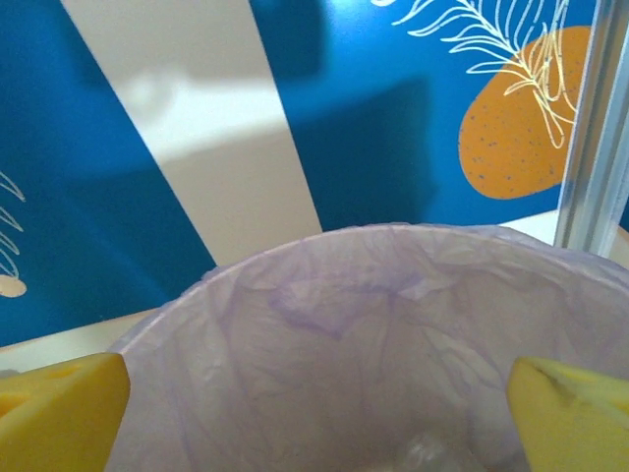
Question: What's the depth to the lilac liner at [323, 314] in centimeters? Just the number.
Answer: 23

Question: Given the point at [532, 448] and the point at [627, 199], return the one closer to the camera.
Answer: point at [532, 448]

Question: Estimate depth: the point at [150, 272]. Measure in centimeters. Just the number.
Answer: 43

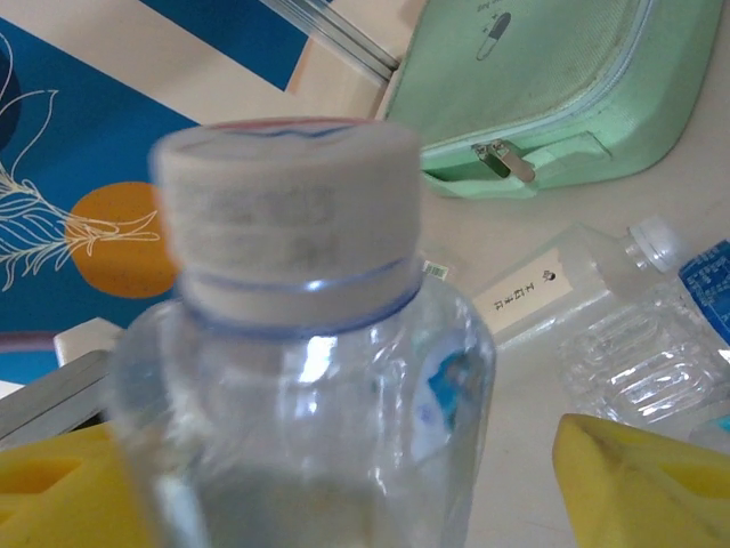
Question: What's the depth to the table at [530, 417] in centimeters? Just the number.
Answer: 30

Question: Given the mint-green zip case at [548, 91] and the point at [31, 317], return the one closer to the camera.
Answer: mint-green zip case at [548, 91]

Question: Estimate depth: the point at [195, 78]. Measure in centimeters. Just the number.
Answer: 62

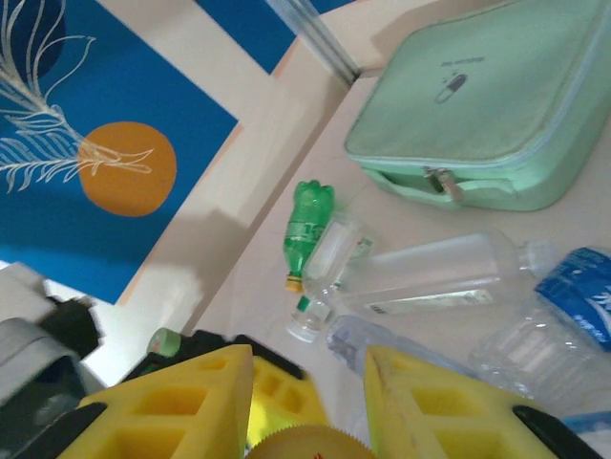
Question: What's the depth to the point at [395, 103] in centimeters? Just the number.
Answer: 46

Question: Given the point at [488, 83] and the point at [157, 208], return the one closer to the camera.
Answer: point at [488, 83]

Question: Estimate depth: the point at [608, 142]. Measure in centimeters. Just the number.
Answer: 35

